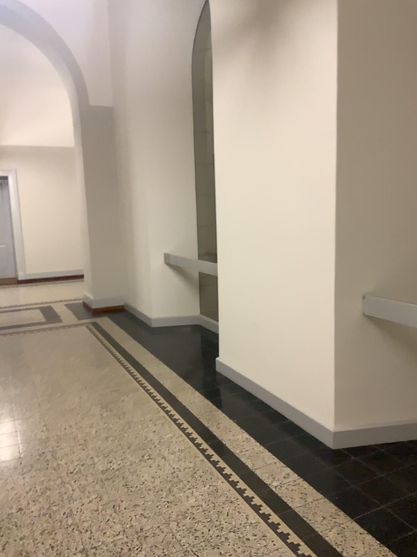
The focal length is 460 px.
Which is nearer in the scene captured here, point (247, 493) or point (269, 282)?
point (247, 493)

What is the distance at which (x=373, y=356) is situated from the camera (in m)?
2.91

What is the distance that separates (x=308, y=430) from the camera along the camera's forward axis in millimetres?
3082

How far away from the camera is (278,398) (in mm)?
3422

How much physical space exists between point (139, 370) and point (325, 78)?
2.94 meters

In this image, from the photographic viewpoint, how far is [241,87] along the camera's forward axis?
11.7ft

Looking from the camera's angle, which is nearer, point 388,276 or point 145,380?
point 388,276

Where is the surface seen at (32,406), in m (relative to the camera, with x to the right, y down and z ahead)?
(-1.37, 1.05, 3.63)

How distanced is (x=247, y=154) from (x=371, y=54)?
1.14 m

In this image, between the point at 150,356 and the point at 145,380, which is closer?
the point at 145,380

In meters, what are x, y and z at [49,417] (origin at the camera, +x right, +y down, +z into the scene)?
(-1.16, 1.07, 3.43)

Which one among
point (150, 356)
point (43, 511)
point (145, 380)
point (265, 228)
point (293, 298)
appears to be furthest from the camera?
point (150, 356)

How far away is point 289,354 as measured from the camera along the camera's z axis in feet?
10.8

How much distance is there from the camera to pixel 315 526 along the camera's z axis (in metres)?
2.20

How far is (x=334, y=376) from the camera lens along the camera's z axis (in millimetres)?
2867

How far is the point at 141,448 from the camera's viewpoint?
2.96 meters

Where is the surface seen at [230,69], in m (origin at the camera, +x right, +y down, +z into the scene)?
(0.18, -1.61, 3.70)

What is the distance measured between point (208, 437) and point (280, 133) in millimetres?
2083

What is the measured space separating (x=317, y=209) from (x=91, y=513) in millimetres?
2114

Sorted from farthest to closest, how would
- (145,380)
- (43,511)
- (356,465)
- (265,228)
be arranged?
(145,380) > (265,228) > (356,465) > (43,511)

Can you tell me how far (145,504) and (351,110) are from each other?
2443mm

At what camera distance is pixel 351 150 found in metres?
2.72

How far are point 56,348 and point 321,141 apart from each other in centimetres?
358
